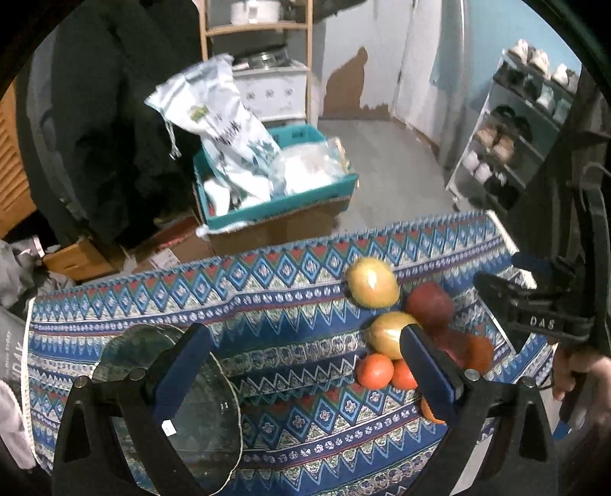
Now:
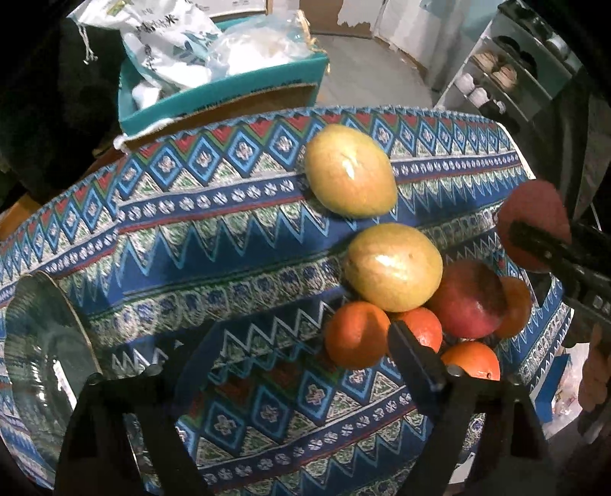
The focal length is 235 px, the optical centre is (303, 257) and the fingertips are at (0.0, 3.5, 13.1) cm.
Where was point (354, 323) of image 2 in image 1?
[374, 364]
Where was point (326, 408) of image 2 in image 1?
[356, 415]
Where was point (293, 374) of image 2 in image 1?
[338, 394]
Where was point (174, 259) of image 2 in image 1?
[274, 329]
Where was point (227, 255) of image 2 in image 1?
[304, 328]
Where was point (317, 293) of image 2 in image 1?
[353, 350]
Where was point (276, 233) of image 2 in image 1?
[331, 317]
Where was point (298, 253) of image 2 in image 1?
[343, 328]
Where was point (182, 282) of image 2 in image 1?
[280, 342]
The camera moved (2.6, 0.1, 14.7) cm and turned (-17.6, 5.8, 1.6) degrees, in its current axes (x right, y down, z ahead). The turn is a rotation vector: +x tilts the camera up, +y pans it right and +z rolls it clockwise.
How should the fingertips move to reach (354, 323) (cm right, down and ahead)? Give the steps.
In image 1: (374, 364)
Lens distortion: too large to triangulate
Estimated depth ≈ 13.8 cm
Right of the camera ≈ 3.1 cm
Down from the camera ≈ 4.1 cm
Offset = (right, down, depth) - fingertips = (3.1, 4.1, 13.8) - (0.0, 3.5, 13.1) = (3.1, 0.6, 0.7) cm
Between the fingers? maybe
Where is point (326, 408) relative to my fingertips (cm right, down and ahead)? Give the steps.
In image 1: (356, 415)
Lens distortion: too large to triangulate
Estimated depth ≈ 14.8 cm
Right of the camera ≈ 1.7 cm
Down from the camera ≈ 11.3 cm
Offset = (right, down, depth) - fingertips = (1.7, 11.3, 14.8) - (0.0, 3.5, 13.1) = (1.7, 7.8, 1.7) cm
Between the fingers? no
